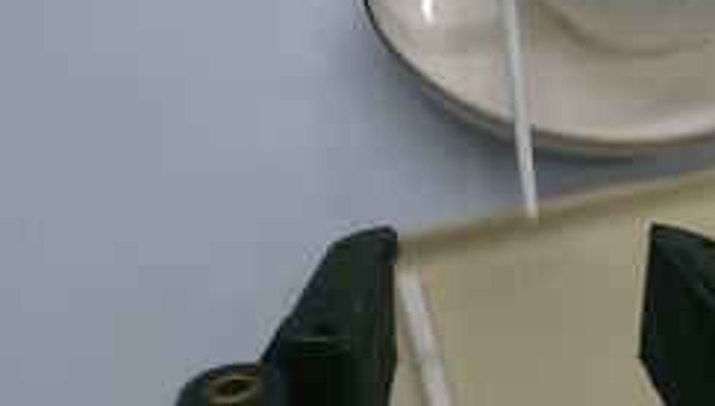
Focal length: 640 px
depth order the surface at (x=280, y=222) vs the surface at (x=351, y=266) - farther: surface at (x=280, y=222)
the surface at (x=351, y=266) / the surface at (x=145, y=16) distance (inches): 9.4
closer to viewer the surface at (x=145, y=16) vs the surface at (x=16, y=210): surface at (x=16, y=210)
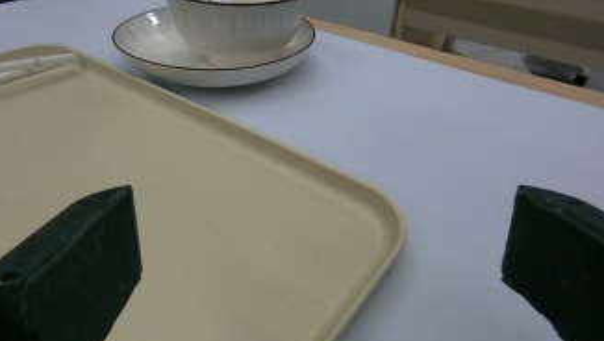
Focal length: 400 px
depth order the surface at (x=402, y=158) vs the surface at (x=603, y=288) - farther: surface at (x=402, y=158)
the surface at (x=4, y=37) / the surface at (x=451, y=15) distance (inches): 50.2
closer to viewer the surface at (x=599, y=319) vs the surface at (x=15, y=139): surface at (x=599, y=319)
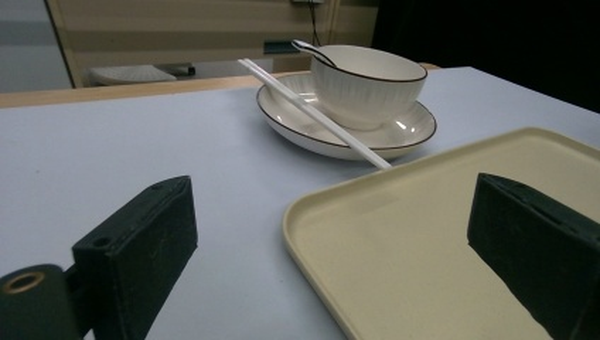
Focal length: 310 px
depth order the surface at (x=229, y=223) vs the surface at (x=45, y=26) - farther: surface at (x=45, y=26)
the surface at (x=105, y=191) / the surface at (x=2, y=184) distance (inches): 2.6
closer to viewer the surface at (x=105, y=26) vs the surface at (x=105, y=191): surface at (x=105, y=191)
